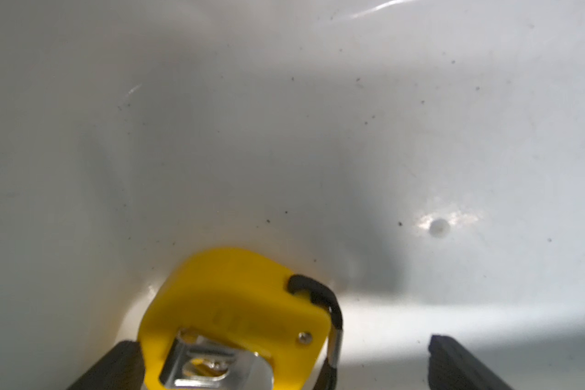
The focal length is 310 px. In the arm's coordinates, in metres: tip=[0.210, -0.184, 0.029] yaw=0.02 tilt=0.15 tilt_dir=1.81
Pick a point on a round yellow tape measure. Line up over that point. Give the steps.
Round yellow tape measure: at (240, 321)
Going straight down, the gripper lands at: (283, 343)
Gap right in the image: about -0.013 m
Gap up in the image: about 0.009 m
Image right, in the arm's axes = (cos(yaw), sin(yaw)) = (cos(0.02), sin(0.02)) = (1.000, 0.020)
Image up, in the arm's axes = (-sin(yaw), cos(yaw)) = (-0.020, 1.000)
Move = gap right * image right + gap up * image up = -0.013 * (1.000, 0.020) + 0.009 * (-0.020, 1.000) = (-0.013, 0.009) m
Target = tip + move = (0.210, -0.184) + (-0.013, 0.009) = (0.197, -0.175) m
Length of the move = sqrt((-0.013)^2 + 0.009^2) = 0.016 m
Lined up before moving (within 0.02 m)? 0.016 < 0.02, so yes
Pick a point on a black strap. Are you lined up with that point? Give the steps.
Black strap: at (319, 298)
Going straight down, the gripper lands at: (283, 343)
Gap right in the image: about 0.011 m
Gap up in the image: about 0.009 m
Image right, in the arm's axes = (cos(yaw), sin(yaw)) = (cos(0.02), sin(0.02)) = (1.000, 0.020)
Image up, in the arm's axes = (-sin(yaw), cos(yaw)) = (-0.020, 1.000)
Move = gap right * image right + gap up * image up = 0.011 * (1.000, 0.020) + 0.009 * (-0.020, 1.000) = (0.011, 0.009) m
Target = tip + move = (0.210, -0.184) + (0.011, 0.009) = (0.221, -0.175) m
Length of the move = sqrt(0.011^2 + 0.009^2) = 0.014 m
Lined up (within 0.02 m)? 0.014 < 0.02, so yes
